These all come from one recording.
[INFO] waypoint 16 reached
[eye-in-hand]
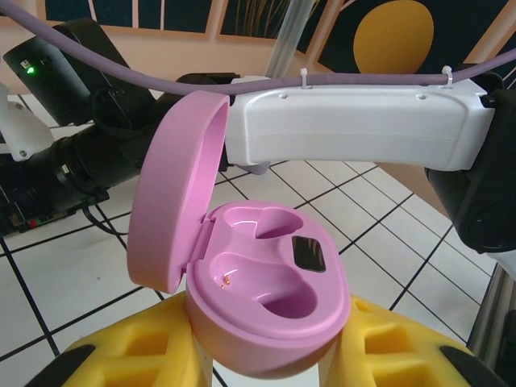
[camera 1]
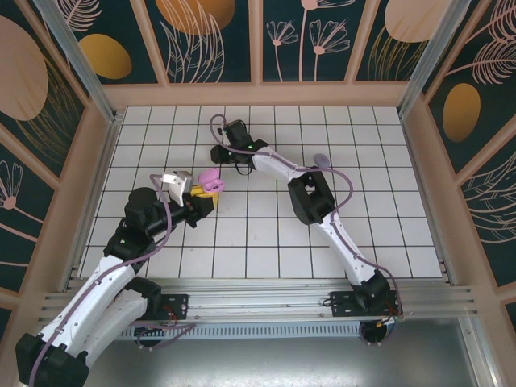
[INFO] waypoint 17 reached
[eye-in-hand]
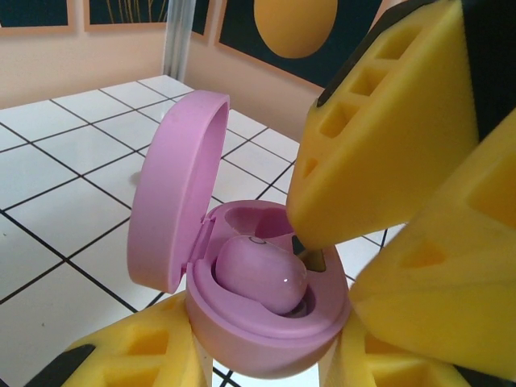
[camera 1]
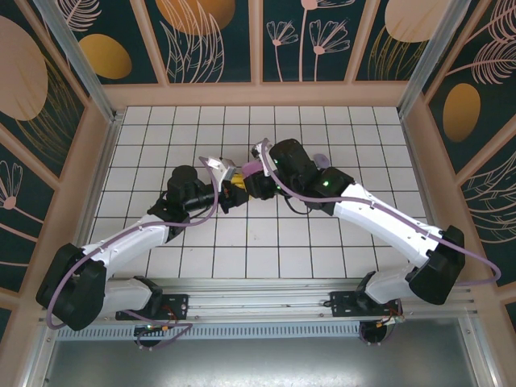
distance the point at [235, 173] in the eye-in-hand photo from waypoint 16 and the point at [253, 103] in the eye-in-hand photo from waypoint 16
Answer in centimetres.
Roughly 31.9 centimeters in a straight line.
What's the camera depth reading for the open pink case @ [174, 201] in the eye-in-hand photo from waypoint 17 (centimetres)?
Maybe 6.2 centimeters.
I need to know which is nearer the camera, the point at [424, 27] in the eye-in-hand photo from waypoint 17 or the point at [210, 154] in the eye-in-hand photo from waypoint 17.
Pretty sure it's the point at [424, 27] in the eye-in-hand photo from waypoint 17.
